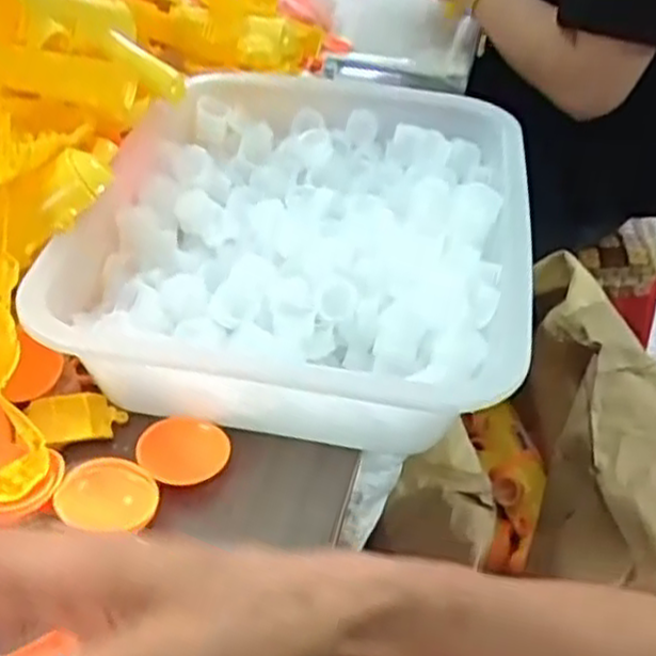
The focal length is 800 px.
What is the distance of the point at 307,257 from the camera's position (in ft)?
1.814

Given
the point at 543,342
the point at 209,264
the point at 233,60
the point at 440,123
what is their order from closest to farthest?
1. the point at 209,264
2. the point at 440,123
3. the point at 233,60
4. the point at 543,342

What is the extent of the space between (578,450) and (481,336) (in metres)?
0.317

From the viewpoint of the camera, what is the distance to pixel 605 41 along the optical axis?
848 mm

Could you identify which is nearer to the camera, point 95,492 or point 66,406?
point 95,492

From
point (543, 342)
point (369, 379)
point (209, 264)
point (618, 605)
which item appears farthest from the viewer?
point (543, 342)

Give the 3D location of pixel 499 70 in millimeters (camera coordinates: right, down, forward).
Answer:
(194, -290, 937)

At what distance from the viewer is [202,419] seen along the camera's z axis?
49.9 centimetres

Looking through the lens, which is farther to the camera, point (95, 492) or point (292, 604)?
point (95, 492)

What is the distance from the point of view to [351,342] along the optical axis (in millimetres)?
521

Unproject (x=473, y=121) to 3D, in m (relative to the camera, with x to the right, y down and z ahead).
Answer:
(0.120, -0.171, 0.681)

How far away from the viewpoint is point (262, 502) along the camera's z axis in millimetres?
467

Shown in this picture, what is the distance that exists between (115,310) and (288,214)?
0.520ft

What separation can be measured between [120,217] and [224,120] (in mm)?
177

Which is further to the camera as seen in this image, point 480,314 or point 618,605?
point 480,314

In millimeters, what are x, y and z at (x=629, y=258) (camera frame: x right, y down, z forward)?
(415, -94, 1132)

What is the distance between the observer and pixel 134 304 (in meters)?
0.502

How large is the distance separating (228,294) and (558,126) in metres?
0.529

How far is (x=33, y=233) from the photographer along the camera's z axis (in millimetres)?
506

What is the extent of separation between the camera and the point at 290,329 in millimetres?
510

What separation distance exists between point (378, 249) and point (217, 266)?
0.111m

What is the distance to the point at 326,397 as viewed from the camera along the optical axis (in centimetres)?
42.3

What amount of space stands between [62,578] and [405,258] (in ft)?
1.219
